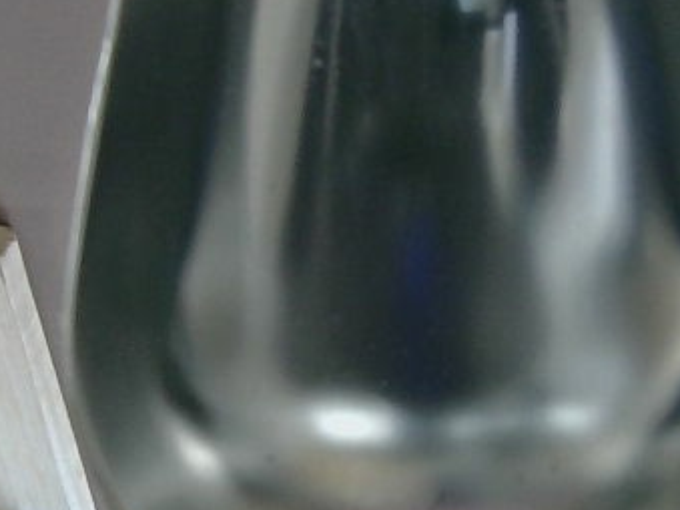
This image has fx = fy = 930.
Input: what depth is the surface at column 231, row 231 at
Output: That's 5.7 inches.
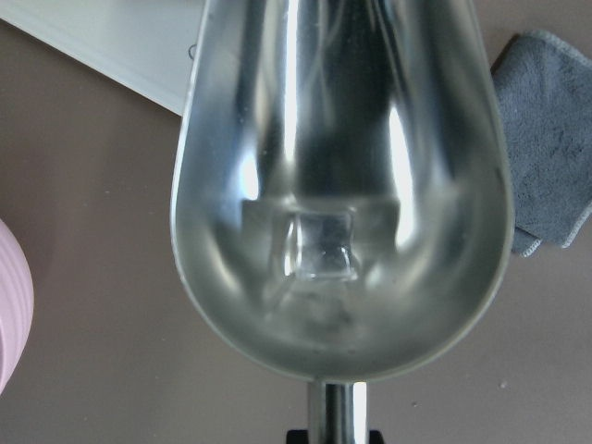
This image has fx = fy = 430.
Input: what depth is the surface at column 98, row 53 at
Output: That's 11.4 inches.
